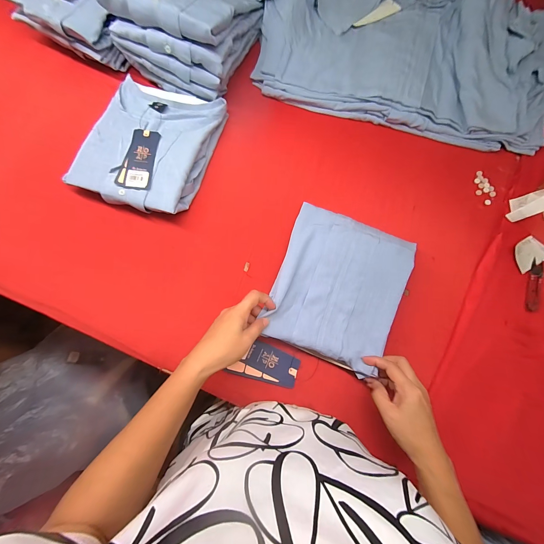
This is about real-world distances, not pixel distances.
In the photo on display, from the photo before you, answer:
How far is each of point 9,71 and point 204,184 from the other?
53.4 centimetres

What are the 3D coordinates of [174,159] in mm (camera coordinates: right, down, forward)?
(-179, -205, 449)

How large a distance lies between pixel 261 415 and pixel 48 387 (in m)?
0.916

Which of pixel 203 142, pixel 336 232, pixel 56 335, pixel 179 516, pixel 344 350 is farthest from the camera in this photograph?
pixel 56 335

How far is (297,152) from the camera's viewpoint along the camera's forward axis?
1.677 ft

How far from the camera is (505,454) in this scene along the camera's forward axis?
386 mm

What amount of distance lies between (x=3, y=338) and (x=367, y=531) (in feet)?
4.662

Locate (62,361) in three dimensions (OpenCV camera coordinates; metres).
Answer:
(-0.750, 0.320, 0.877)

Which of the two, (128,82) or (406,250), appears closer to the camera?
(406,250)

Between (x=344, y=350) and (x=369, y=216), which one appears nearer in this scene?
(x=344, y=350)

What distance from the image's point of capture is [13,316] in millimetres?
1012

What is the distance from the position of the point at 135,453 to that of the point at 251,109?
61.7 cm

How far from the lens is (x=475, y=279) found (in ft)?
1.459

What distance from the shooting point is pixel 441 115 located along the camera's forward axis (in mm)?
510

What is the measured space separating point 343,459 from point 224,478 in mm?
118

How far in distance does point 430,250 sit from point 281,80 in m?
0.455

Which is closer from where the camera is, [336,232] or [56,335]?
[336,232]

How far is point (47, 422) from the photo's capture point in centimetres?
68.9

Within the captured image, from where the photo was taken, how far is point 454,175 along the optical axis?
506mm

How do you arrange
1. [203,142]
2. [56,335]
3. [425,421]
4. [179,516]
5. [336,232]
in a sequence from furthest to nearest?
[56,335]
[203,142]
[336,232]
[425,421]
[179,516]

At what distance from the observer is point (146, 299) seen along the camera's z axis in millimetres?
436

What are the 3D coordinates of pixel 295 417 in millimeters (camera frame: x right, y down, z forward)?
(28, 173, 296)

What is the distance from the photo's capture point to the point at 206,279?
0.439 metres
